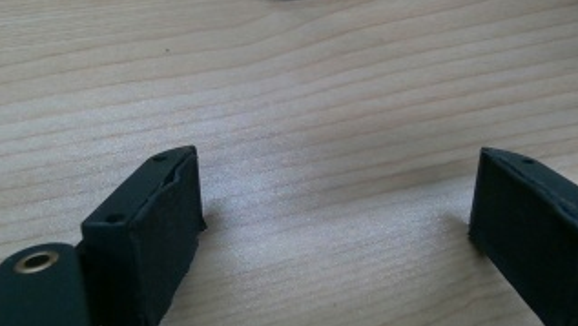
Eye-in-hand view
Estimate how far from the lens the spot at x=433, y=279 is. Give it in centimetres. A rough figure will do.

10 centimetres

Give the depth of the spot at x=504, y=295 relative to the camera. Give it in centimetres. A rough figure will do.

10 centimetres

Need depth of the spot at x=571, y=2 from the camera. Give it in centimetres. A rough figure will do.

14 centimetres

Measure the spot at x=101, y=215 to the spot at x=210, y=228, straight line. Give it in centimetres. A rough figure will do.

4 centimetres

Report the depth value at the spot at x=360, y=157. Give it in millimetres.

116 millimetres

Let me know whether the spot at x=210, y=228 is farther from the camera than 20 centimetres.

nope

